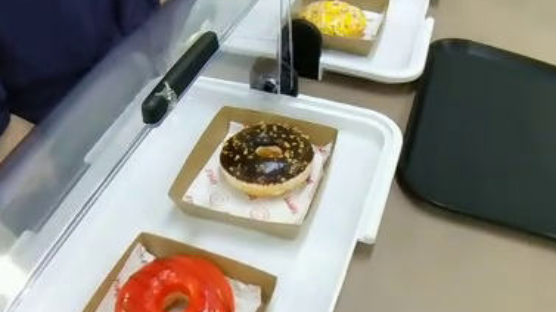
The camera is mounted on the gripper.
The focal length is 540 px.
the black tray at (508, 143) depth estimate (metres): 0.581
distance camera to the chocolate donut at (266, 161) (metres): 0.529
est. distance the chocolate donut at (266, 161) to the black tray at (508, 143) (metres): 0.297
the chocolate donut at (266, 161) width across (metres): 0.092
